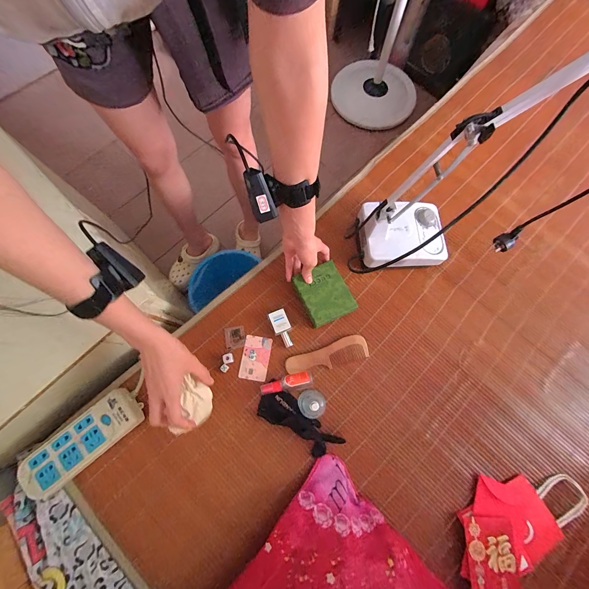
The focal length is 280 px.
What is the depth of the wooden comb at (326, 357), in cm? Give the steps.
Opposite edges: (285, 368), (367, 344)
Real size ~ 17.6 cm
Apparent size = sqrt((367 - 285)**2 + (368 - 344)**2) = 85 px
Depth = focal length * real size / apparent size = 280 * 17.6 / 85 = 58.0 cm
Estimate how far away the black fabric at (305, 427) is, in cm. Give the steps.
Opposite edges: (268, 393), (336, 444)
Real size ~ 16.4 cm
Apparent size = sqrt((336 - 268)**2 + (444 - 393)**2) = 85 px
Depth = focal length * real size / apparent size = 280 * 16.4 / 85 = 54.0 cm
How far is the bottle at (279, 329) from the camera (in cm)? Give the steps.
Opposite edges: (275, 310), (290, 347)
Real size ~ 8.3 cm
Apparent size = sqrt((290 - 275)**2 + (347 - 310)**2) = 40 px
Depth = focal length * real size / apparent size = 280 * 8.3 / 40 = 58.1 cm
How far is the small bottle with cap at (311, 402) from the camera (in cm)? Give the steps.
Opposite edges: (311, 389), (311, 419)
Real size ~ 5.7 cm
Apparent size = 419 - 389 = 30 px
Depth = focal length * real size / apparent size = 280 * 5.7 / 30 = 53.2 cm
